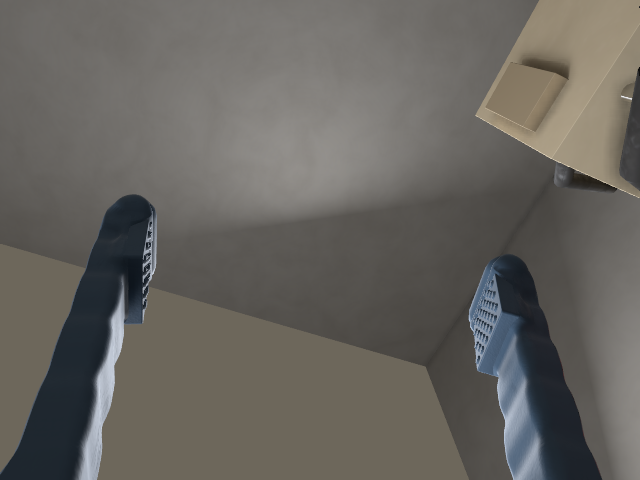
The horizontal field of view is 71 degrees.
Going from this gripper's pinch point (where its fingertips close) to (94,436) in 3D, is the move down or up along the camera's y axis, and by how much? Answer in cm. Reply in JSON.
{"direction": "down", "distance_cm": 3.0}

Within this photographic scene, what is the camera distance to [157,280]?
11.524 ft

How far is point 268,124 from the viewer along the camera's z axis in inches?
118.66

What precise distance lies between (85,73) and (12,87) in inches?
18.50

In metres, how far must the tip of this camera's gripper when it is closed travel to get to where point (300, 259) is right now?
3.34

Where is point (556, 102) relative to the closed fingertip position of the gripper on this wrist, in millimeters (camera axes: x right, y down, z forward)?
(663, -393, 1080)

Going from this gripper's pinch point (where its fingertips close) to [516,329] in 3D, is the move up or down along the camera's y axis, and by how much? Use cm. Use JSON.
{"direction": "down", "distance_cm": 2.0}

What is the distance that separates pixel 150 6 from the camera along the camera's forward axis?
2653 mm

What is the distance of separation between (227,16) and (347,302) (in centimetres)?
226.9

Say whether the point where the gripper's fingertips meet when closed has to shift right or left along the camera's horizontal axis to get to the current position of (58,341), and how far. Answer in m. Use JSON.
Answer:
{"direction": "left", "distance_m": 0.057}

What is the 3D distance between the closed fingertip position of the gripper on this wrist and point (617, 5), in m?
1.38

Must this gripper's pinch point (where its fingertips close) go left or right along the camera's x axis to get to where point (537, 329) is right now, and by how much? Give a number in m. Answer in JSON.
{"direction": "right", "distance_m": 0.066}

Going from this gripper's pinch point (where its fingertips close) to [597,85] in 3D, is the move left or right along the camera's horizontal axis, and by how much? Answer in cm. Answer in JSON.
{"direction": "right", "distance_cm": 69.6}

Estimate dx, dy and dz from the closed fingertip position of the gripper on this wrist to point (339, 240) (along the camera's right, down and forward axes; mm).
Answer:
(150, -4, 3277)

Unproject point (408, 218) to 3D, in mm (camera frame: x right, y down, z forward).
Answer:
(672, -163, 3405)

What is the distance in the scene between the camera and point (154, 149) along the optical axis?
3.04m

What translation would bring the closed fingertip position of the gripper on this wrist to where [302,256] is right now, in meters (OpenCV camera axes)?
(-0.137, 0.121, 3.321)

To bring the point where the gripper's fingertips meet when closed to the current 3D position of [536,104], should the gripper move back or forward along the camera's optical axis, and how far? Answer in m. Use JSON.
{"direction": "forward", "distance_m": 1.091}

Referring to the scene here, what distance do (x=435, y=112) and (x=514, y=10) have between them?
75.0 centimetres

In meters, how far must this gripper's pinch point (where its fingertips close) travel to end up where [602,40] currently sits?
1.33
